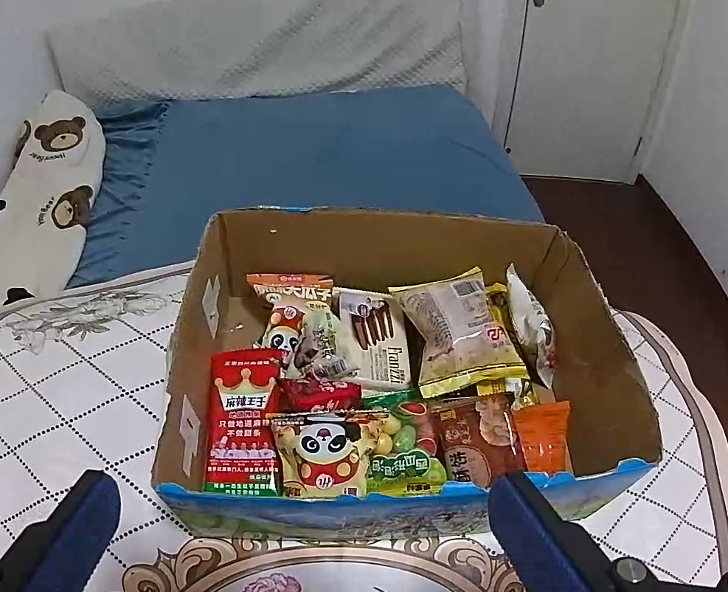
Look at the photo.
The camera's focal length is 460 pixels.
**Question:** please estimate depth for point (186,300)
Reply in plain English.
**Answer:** Seen from the camera, point (186,300) lies at a depth of 30cm.

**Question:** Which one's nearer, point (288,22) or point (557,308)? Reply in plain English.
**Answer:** When point (288,22) and point (557,308) are compared by distance to the camera, the closer is point (557,308).

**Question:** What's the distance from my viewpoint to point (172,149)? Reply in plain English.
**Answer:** From where the picture was taken, point (172,149) is about 123cm away.

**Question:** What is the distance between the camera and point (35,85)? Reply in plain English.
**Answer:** Looking through the camera, point (35,85) is about 111cm away.

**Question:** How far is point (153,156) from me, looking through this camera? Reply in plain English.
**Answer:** The depth of point (153,156) is 121cm.

